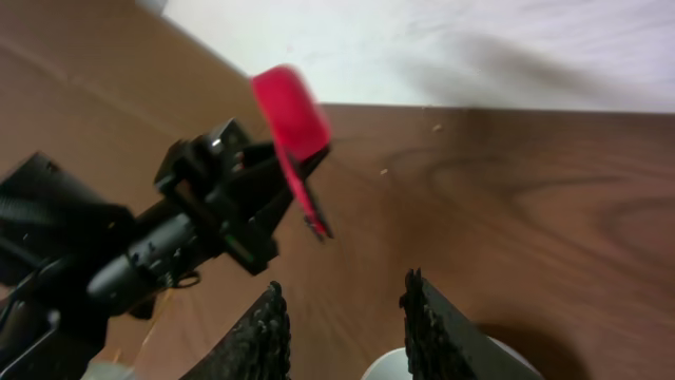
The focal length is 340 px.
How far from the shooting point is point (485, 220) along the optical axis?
36.7cm

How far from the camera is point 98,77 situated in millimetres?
741

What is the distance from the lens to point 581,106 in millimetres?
339

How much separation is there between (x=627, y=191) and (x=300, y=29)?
1.430ft

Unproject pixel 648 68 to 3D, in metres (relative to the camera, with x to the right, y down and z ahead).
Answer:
(0.243, -0.093, 0.263)

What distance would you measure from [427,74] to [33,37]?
775 mm

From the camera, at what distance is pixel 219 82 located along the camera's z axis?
2.859 ft

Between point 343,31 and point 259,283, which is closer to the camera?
point 343,31

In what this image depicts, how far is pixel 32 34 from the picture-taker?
2.216 ft

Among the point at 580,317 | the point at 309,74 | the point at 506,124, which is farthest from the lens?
the point at 309,74

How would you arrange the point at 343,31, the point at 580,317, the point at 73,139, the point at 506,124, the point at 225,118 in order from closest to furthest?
the point at 580,317 < the point at 506,124 < the point at 343,31 < the point at 73,139 < the point at 225,118

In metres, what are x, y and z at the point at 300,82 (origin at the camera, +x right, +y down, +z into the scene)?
(-0.022, -0.068, 0.222)

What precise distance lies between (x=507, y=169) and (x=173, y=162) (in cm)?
33.4

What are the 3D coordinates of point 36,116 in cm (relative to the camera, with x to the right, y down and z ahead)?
(-62.0, -14.8, 70.5)

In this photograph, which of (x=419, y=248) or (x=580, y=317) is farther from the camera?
(x=419, y=248)

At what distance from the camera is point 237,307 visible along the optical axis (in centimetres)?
64.3

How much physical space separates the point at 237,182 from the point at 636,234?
31.0 cm

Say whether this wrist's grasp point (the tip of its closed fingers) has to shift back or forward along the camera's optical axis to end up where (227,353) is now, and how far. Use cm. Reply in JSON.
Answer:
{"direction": "back", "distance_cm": 2.9}

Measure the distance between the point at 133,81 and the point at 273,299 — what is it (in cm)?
85.9

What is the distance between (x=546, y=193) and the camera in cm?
33.4

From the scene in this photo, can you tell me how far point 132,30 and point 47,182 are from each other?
70.6 cm

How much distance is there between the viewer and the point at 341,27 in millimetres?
439

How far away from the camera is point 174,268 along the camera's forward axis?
0.23 metres

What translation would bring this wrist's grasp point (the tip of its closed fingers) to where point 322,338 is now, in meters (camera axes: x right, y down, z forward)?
(-0.016, 0.167, 0.363)

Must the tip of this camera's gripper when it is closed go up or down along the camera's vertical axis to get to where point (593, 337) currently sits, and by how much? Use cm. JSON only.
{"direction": "down", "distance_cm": 8.0}

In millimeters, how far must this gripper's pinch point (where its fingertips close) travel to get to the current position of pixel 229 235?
150

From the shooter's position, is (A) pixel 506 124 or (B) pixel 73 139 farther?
(B) pixel 73 139
